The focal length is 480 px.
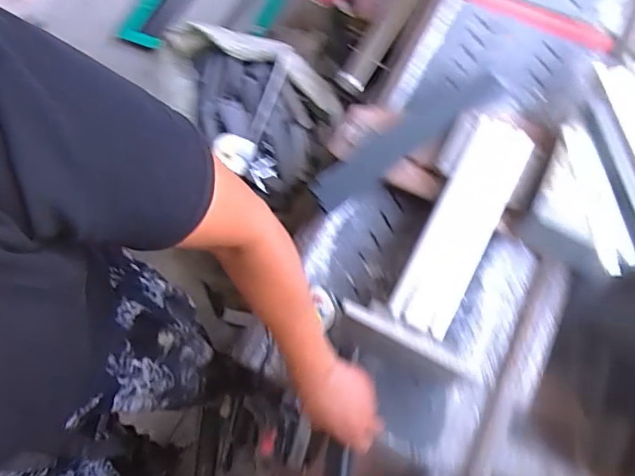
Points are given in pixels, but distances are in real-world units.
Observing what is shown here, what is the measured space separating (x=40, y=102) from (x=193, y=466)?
134.7 cm

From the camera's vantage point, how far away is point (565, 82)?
913mm

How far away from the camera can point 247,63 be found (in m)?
1.025

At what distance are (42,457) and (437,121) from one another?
71.6 centimetres

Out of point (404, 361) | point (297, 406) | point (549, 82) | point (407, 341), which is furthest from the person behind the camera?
point (297, 406)

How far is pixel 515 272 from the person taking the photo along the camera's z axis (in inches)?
31.22

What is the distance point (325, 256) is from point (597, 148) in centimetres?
45.7

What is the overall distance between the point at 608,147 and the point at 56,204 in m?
0.793

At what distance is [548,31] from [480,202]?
472mm

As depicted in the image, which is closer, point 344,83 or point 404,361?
point 404,361

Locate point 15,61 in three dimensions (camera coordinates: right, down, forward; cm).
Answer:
(-11.9, -7.0, 19.0)

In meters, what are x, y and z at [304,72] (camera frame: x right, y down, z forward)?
(-0.027, -0.353, 1.031)

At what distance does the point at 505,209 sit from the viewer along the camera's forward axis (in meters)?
0.762

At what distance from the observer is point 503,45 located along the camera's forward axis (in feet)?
3.157

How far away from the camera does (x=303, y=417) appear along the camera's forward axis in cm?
130.0

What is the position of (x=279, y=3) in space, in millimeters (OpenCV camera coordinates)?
(-148, -923, 1897)

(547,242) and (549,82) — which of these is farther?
(549,82)

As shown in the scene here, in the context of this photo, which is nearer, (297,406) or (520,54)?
(520,54)

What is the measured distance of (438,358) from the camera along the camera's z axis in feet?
1.926

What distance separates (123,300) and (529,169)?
2.071ft

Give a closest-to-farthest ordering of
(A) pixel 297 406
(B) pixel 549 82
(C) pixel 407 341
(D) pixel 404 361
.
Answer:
(C) pixel 407 341 → (D) pixel 404 361 → (B) pixel 549 82 → (A) pixel 297 406

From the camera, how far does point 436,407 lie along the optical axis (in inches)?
27.93

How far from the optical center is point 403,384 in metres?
0.724
